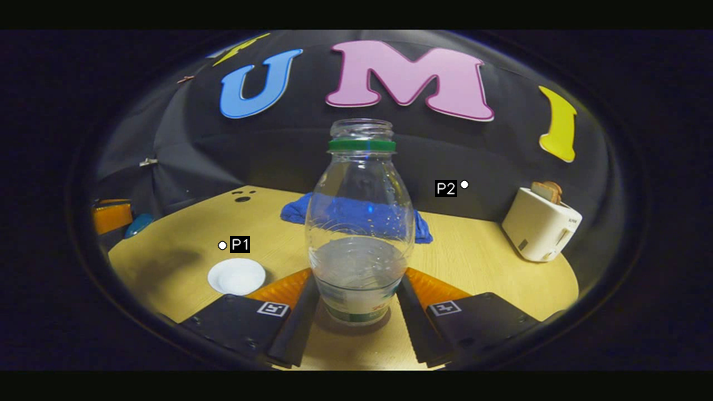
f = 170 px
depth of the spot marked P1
It's 0.261 meters away.

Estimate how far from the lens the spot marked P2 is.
It's about 0.395 meters away.

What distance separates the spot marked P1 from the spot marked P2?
Straight line: 0.630 meters.

